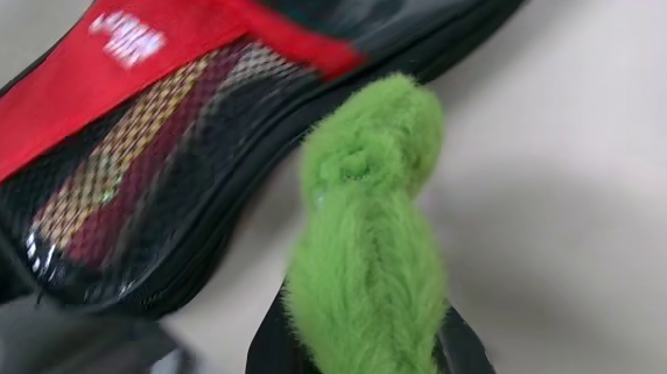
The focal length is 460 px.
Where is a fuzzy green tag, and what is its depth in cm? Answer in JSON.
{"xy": [371, 269], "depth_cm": 5.9}
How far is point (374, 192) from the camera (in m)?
0.065
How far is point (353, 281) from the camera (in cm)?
5.8
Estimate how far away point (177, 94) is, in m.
0.167
